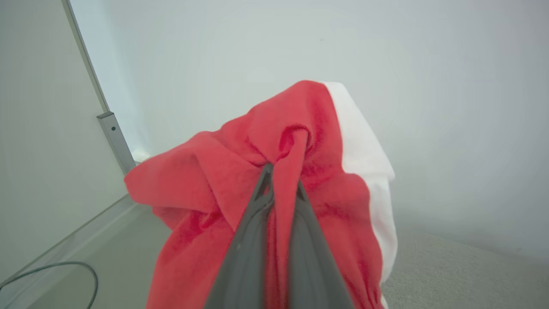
* **the spot at 193,45-the spot at 466,107 closer to camera:** The spot at 466,107
* **the spot at 470,160-the spot at 55,207 closer to camera:** The spot at 470,160
* **3D dist the spot at 193,45 to the spot at 466,107:** 57.0cm
* **the spot at 435,152 depth:** 38.8cm
* **d(the spot at 459,180, the spot at 470,160):** 4.4cm
* **the spot at 417,207 depth (from camera):** 44.3cm
* **sensor-to-spot at 459,180 distance:** 39.1cm
